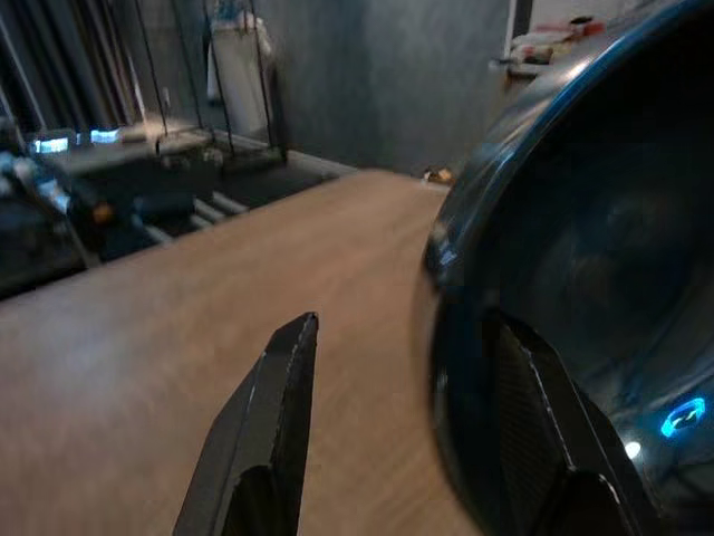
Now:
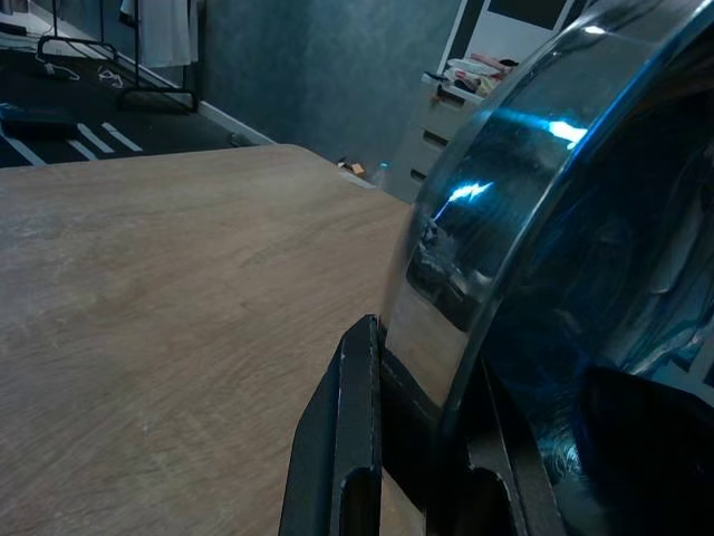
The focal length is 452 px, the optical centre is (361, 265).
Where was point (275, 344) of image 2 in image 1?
[375, 364]
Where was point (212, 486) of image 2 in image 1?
[333, 505]
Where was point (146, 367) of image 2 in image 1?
hidden
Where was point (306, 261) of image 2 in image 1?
[395, 279]
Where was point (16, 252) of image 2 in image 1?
[150, 323]
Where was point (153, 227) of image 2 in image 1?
[253, 277]
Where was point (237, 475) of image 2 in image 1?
[354, 493]
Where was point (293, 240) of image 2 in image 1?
[381, 261]
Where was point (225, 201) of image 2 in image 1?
[313, 239]
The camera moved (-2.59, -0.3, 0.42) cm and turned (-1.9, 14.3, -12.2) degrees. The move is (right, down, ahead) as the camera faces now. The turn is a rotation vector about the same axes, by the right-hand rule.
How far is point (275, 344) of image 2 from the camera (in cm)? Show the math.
In image 1: (375, 364)
Lens distortion: small
Corrected for the turn = (375, 364) rotated by (1.9, -14.3, 12.2) degrees = (241, 340)
Disparity in x = 241 - 275 = -34 px
Pixels from centre = 241 - 361 = -120 px
Depth = (focal length * move right - pixels from centre * move ahead) / disparity = (452 * (-2.59) - (-120) * 0.42) / (-34) = (-1170.68 - (-50.4)) / (-34) = -1120.28 / (-34) = 32.9 cm
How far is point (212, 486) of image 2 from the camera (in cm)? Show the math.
In image 1: (333, 505)
Lens distortion: small
Corrected for the turn = (333, 505) rotated by (1.9, -14.3, 12.2) degrees = (166, 476)
Disparity in x = 166 - 212 = -46 px
Pixels from centre = 166 - 361 = -195 px
Depth = (focal length * move right - pixels from centre * move ahead) / disparity = (452 * (-2.59) - (-195) * 0.42) / (-46) = (-1170.68 - (-81.9)) / (-46) = -1088.78 / (-46) = 23.7 cm
